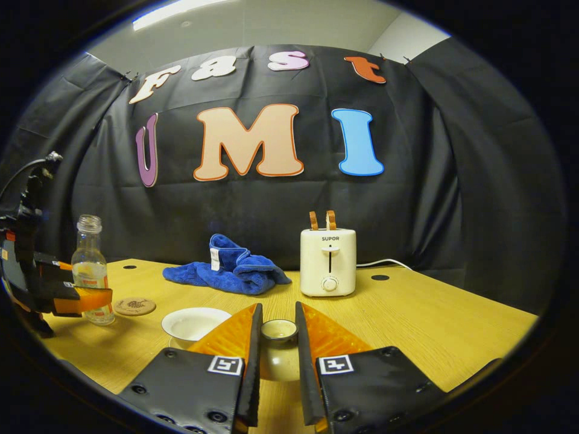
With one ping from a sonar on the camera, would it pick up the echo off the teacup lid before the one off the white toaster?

yes

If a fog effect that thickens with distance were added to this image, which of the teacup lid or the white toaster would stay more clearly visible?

the teacup lid

